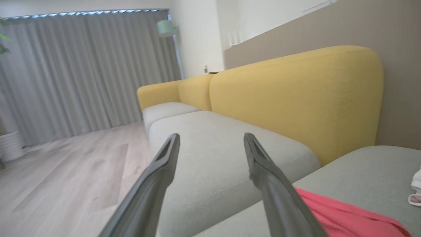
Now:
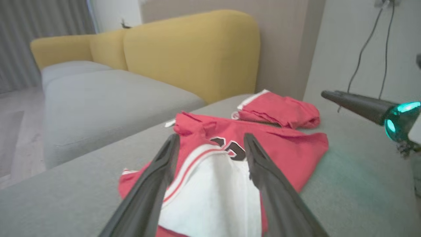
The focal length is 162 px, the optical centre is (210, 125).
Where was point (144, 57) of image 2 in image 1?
[231, 100]
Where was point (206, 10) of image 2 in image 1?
[299, 48]
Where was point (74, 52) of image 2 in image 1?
[166, 95]
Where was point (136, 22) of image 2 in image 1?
[219, 67]
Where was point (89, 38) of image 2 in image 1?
[178, 83]
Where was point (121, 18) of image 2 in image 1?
[205, 65]
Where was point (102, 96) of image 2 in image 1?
[204, 145]
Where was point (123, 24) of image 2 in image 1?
[206, 70]
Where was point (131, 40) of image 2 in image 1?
[218, 85]
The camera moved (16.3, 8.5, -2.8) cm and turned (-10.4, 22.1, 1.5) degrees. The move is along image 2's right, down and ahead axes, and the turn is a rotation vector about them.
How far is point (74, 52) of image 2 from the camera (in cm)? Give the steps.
Same point in image 1: (166, 95)
Lens distortion: too large to triangulate
Depth by eye: about 198.8 cm
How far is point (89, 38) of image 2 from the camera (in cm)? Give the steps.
Same point in image 1: (178, 83)
Lens distortion: too large to triangulate
Depth by eye: about 204.8 cm
